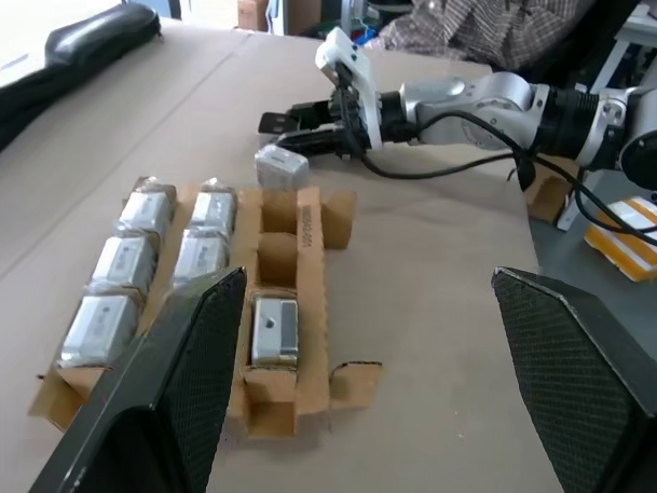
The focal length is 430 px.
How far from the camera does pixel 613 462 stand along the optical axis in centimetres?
6.2

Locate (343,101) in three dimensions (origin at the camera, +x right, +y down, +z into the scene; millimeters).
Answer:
(13, -127, 374)

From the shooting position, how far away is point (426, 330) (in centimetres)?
28.6

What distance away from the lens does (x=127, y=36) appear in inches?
22.27

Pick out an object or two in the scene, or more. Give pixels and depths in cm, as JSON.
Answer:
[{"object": "plaid shirt", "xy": [491, 22], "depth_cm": 85.7}]

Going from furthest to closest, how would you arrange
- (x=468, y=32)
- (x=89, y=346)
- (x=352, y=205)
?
(x=468, y=32) > (x=352, y=205) > (x=89, y=346)

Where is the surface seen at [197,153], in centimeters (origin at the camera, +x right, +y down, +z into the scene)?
(-12.9, -9.1, 42.0)

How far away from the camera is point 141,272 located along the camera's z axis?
9.86 inches

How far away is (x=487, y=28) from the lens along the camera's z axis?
863 mm

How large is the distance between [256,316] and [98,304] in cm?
8.4

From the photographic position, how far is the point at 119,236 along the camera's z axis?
26.3 centimetres

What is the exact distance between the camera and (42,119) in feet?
1.47

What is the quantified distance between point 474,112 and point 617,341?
1.093 ft

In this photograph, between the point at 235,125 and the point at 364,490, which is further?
the point at 235,125

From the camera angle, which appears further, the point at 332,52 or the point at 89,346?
the point at 332,52

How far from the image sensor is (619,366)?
0.06m

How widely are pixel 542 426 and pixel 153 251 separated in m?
0.24
